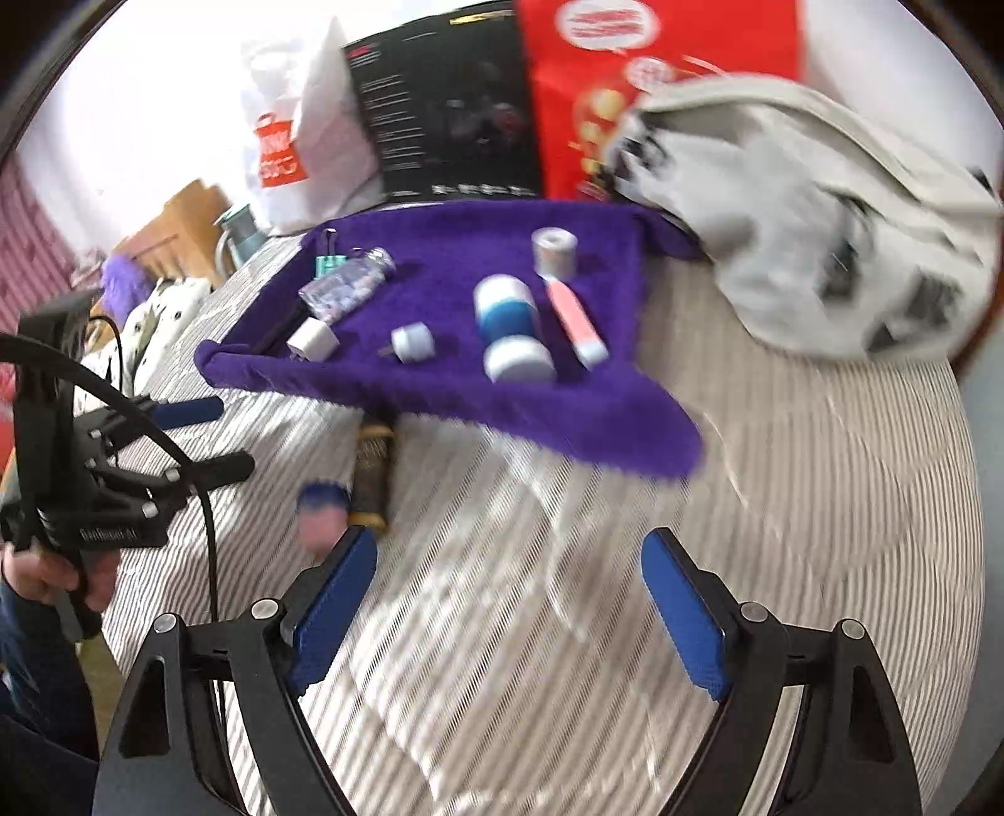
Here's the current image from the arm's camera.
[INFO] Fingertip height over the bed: 5.6 centimeters
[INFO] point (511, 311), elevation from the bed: 3.9 centimeters
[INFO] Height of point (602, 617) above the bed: 0.0 centimeters
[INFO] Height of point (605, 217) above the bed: 3.3 centimeters
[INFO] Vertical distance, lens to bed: 18.4 centimeters
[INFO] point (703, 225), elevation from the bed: 6.9 centimeters
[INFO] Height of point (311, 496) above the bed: 2.0 centimeters
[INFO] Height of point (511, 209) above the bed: 3.3 centimeters
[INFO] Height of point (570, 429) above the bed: 2.3 centimeters
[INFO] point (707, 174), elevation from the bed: 10.0 centimeters
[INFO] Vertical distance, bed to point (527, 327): 3.5 centimeters
